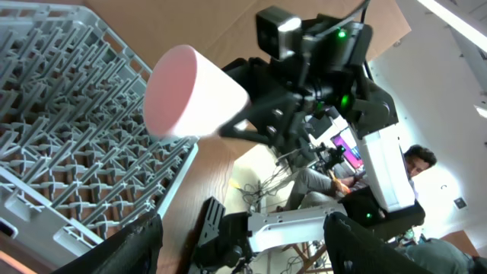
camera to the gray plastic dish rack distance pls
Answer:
I'd estimate 479 mm.
